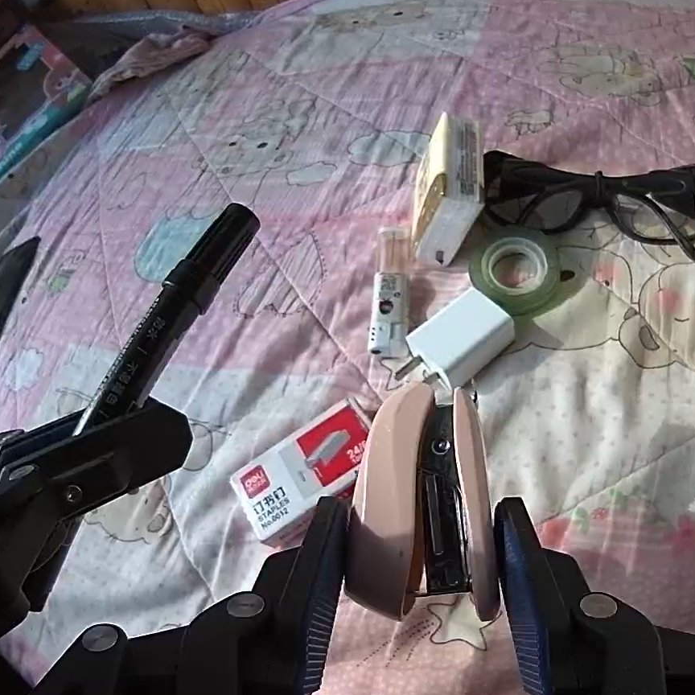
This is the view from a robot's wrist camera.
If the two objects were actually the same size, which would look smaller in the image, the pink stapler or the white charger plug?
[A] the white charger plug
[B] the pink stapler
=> A
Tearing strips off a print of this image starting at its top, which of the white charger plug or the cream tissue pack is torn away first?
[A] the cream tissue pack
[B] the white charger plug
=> A
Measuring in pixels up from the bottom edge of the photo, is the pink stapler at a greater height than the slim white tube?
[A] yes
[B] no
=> B
